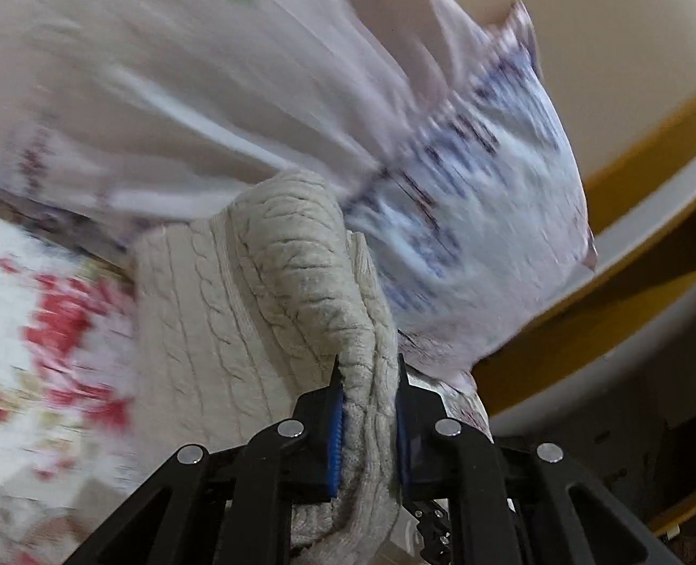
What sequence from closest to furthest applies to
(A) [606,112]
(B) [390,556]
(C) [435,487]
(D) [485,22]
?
(C) [435,487], (B) [390,556], (D) [485,22], (A) [606,112]

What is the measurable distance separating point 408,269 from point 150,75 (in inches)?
11.45

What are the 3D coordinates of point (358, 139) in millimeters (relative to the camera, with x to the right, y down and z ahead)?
(7, -108, 232)

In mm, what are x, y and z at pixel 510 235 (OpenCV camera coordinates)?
(185, -55, 343)

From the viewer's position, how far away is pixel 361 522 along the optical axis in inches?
3.06

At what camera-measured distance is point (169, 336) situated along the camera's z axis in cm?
15.2

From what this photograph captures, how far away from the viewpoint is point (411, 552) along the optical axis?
21.2 centimetres

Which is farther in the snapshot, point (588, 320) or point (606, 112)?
point (588, 320)

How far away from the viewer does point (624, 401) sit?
196.3 centimetres

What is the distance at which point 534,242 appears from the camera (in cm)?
36.1

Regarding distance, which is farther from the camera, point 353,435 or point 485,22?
point 485,22

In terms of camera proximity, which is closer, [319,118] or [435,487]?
[435,487]

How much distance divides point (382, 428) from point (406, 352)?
1.225ft

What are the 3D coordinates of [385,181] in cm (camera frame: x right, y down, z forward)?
(3.5, -9.7, 30.8)

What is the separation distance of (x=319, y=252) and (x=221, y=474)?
0.276 feet

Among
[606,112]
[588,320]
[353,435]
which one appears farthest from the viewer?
[588,320]

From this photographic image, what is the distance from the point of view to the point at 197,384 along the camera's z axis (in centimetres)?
14.3

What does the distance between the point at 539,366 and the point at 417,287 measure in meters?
1.623

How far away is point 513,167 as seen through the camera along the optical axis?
11.80 inches

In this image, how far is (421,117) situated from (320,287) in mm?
215

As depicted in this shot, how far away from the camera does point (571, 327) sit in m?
1.520

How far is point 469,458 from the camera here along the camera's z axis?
0.063 m

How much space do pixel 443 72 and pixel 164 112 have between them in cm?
20.6
